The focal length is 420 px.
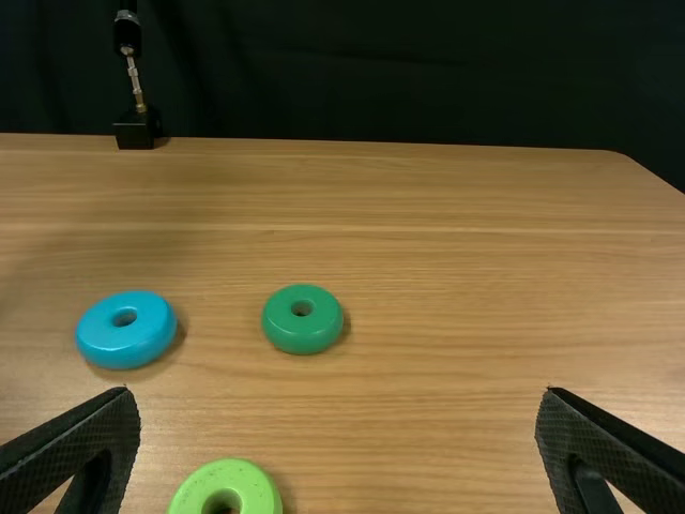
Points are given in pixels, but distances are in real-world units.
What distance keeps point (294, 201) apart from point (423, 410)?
273 millimetres

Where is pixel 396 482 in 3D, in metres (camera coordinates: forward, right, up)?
(0.221, 0.033, -0.120)

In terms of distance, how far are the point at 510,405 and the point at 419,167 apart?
0.35 m

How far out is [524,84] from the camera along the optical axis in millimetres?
638

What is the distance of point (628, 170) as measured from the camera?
56.9cm

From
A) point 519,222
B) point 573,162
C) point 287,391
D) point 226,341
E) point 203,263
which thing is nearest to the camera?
point 287,391

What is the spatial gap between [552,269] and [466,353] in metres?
0.15

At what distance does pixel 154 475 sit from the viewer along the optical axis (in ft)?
0.71

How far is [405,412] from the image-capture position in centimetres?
25.5

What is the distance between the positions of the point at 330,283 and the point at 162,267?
14.6cm

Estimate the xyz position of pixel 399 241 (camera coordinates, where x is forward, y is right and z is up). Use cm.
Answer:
(40.4, 6.2, 1.7)

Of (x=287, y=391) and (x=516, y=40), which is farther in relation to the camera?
(x=516, y=40)

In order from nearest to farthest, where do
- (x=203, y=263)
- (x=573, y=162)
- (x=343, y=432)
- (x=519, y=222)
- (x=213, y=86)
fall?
(x=343, y=432) < (x=203, y=263) < (x=519, y=222) < (x=573, y=162) < (x=213, y=86)

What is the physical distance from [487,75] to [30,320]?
65.4cm

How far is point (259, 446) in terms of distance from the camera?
23.4 centimetres

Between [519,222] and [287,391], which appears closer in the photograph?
[287,391]

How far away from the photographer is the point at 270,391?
10.36 inches

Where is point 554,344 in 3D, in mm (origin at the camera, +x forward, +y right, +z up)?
(306, 163, -63)

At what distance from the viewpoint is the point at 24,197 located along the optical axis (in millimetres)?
440

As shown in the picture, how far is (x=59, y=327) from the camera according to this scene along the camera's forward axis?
29.8 centimetres

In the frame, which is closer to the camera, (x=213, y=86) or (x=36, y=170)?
(x=36, y=170)

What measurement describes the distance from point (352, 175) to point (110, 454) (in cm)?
46.1

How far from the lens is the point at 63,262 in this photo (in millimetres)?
355
